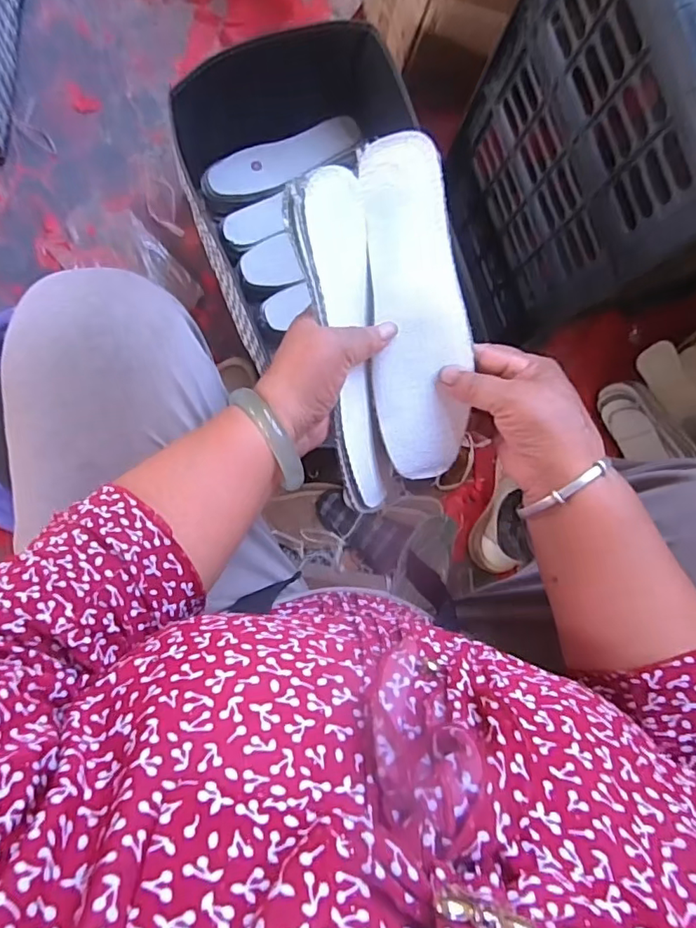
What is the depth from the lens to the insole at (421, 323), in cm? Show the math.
Edges: (406, 131), (430, 478)
Actual span across the view ≈ 24.1 cm
Span in pixels = √((430 − 406)² + (478 − 131)²) = 348 px
Focal length ≈ 540 px
Depth = focal length × actual span / span in pixels = 540 × 24.1 / 348 = 37.4 cm
